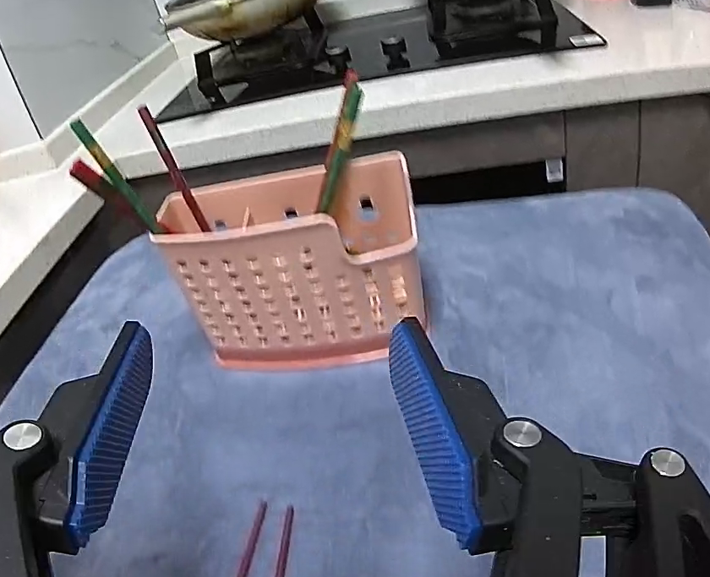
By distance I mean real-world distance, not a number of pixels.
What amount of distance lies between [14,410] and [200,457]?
8.89 inches

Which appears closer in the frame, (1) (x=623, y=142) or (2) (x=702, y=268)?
(2) (x=702, y=268)

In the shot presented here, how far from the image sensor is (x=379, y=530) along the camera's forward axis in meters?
0.313

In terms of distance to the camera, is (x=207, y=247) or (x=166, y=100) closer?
(x=207, y=247)

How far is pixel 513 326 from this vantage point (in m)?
0.418

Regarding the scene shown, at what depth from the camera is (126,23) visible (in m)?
0.981

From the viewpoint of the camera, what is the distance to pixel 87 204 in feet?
2.217

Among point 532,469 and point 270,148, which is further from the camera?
point 270,148

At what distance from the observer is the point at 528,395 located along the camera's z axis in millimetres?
365

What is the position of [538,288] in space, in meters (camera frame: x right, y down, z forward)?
(0.161, 0.004, 0.441)

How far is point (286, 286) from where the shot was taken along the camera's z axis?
1.229 feet

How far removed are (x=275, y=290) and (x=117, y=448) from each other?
28.9 cm

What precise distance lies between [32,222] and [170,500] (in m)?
0.493

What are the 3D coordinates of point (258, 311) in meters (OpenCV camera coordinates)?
(-0.073, 0.018, 0.393)

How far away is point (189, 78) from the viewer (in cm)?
100.5

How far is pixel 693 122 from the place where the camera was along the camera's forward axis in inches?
24.75

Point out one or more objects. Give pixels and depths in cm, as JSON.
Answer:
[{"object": "pink slotted utensil holder", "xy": [294, 295], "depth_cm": 37.8}, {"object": "blue mat", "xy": [604, 312], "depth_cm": 40.2}]

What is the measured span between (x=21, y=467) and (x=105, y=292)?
0.553m
